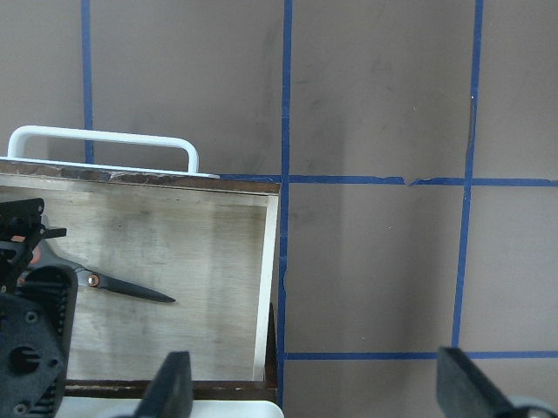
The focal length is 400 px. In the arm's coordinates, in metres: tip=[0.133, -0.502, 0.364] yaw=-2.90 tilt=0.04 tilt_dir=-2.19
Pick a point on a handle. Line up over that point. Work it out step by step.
Handle: pixel (22, 134)
Where the gripper would land: (283, 234)
Error right in the image ~ -0.235 m
Error up in the image ~ 0.117 m
Image right, in the arm's axes = (cos(yaw), sin(yaw)) = (cos(-2.90), sin(-2.90)) = (-0.971, -0.239)
Image up, in the arm's axes = (-sin(yaw), cos(yaw)) = (0.239, -0.971)
Move = error right * image right + error up * image up = -0.235 * (-0.971, -0.239) + 0.117 * (0.239, -0.971) = (0.256, -0.057) m
Goal = tip + move = (0.133, -0.502) + (0.256, -0.057) = (0.389, -0.559) m
Distance to move = sqrt(0.256**2 + (-0.057)**2) = 0.262 m
Lined up before moving (within 0.02 m)? 0.262 >= 0.02, so no
